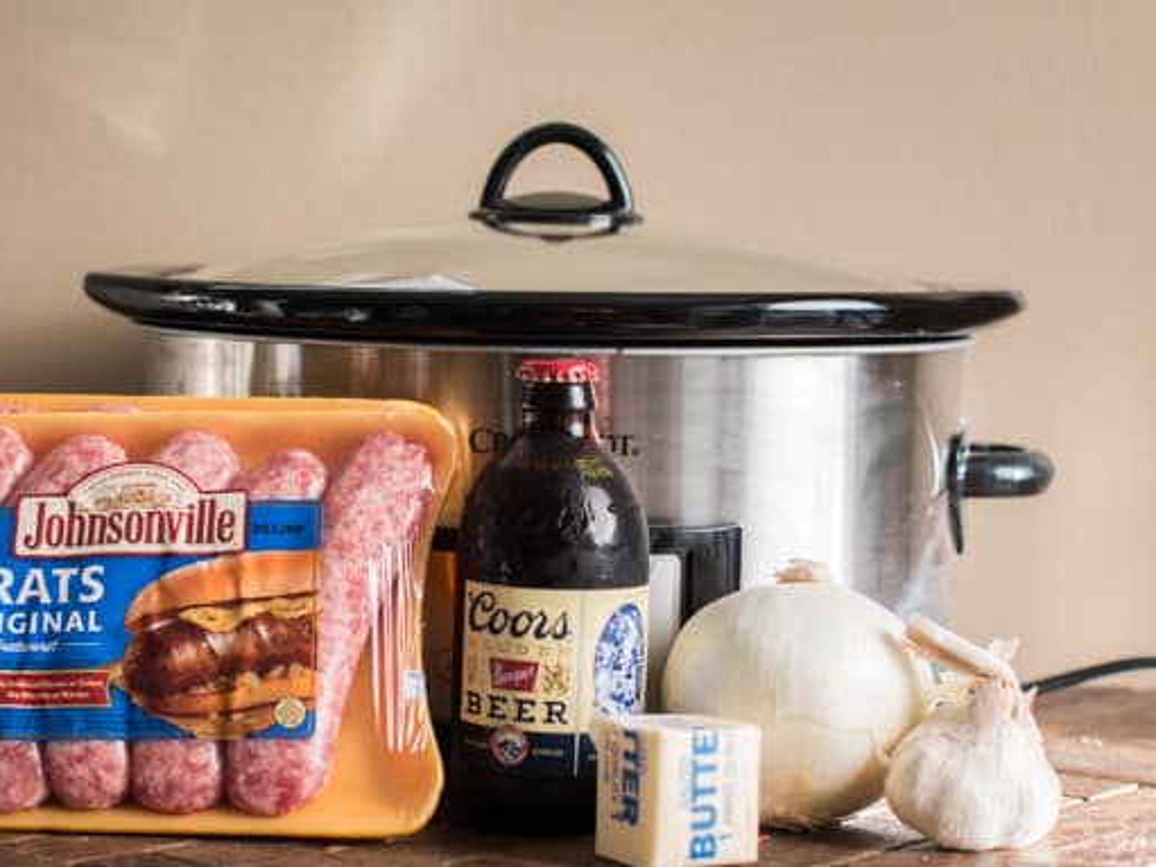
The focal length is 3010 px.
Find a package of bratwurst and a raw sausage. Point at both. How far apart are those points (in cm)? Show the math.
Package of bratwurst: at (145, 616), depth ≈ 109.4 cm
Raw sausage: at (186, 757), depth ≈ 108.8 cm
Gap in the image plane ≈ 5.3 cm
Depth gap = 109.4 − 108.8 = 0.6 cm
Total distance = √(gap in the image plane² + depth gap²) = √(5.3² + 0.6²) = 5.3 cm
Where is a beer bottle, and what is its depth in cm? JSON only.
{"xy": [546, 614], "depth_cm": 108.1}
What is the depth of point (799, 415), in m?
1.175
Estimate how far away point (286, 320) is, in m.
1.162
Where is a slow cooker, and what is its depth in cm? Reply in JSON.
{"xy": [670, 354], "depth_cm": 115.5}
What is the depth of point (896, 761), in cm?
108.7
